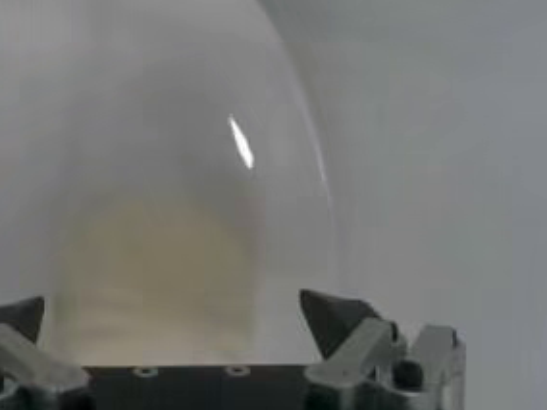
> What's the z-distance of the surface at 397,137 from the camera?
I'd estimate 32.3 centimetres.
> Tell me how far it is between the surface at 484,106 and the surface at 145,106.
18.8 centimetres or so.
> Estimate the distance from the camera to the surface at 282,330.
That's 28.1 centimetres.
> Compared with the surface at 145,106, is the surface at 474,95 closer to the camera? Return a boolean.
false
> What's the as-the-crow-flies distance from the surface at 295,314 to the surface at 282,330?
Around 0.9 centimetres, point to point.
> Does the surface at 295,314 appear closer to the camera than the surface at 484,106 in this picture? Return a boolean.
true
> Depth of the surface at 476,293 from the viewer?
Its depth is about 35.7 centimetres.
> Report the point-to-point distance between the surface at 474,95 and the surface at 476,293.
I'd say 10.2 centimetres.
